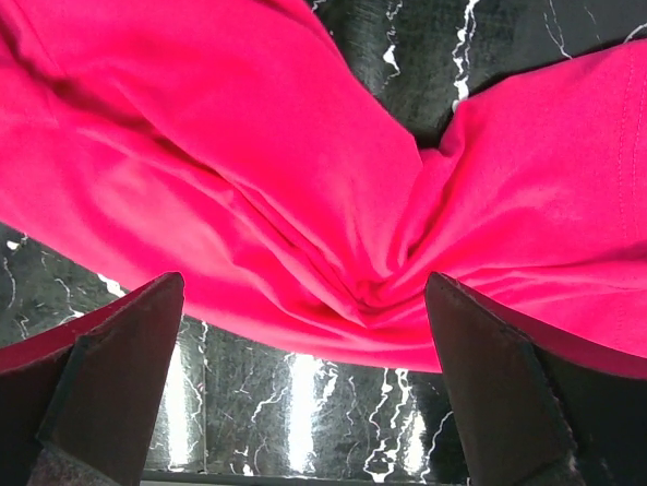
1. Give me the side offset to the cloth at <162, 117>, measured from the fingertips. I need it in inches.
2.7 in to the left.
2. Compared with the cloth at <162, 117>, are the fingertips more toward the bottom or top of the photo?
Bottom.
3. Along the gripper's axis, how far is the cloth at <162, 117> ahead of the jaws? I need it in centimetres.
9.6 cm.
